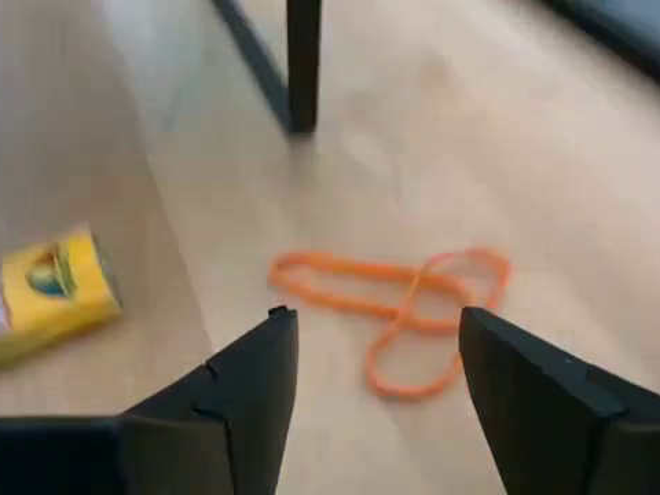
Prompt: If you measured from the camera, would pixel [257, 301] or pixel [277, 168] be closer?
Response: pixel [257, 301]

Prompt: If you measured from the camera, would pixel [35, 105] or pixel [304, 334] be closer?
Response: pixel [304, 334]

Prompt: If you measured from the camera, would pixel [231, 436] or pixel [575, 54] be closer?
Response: pixel [231, 436]

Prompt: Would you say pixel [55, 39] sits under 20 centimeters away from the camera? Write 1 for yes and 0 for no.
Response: 0

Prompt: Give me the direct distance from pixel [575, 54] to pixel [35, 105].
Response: 34.3 centimeters

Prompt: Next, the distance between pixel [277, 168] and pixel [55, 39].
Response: 18.5 centimeters

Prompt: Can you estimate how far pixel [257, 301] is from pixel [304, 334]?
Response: 2.3 centimeters

